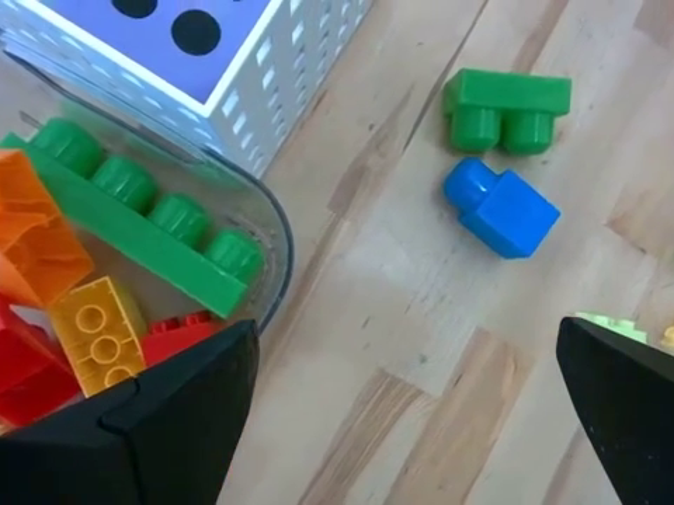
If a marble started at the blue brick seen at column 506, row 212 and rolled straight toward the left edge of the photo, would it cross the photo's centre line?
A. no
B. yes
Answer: B
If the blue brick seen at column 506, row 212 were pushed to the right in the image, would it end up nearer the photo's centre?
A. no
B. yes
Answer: A
